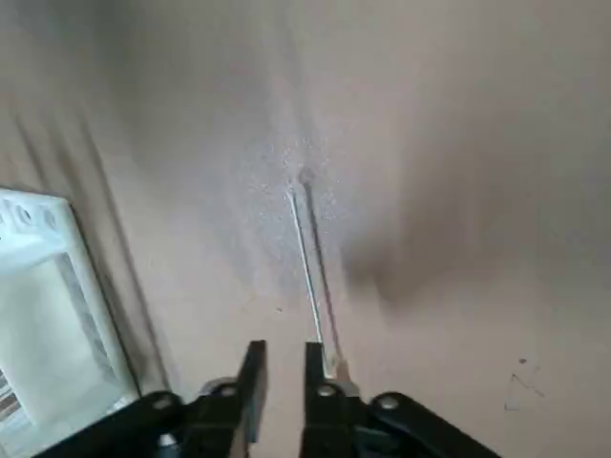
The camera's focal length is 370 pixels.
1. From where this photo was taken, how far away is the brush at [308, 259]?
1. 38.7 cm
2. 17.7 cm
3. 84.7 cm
2.
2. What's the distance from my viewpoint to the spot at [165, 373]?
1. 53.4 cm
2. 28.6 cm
2.
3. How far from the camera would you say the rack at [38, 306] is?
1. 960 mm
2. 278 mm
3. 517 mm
2.
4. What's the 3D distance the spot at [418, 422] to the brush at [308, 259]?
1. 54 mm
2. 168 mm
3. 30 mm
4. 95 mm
4.
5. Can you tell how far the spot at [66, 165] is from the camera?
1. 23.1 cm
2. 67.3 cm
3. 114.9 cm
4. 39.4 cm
1.
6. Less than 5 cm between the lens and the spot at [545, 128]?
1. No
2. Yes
1.
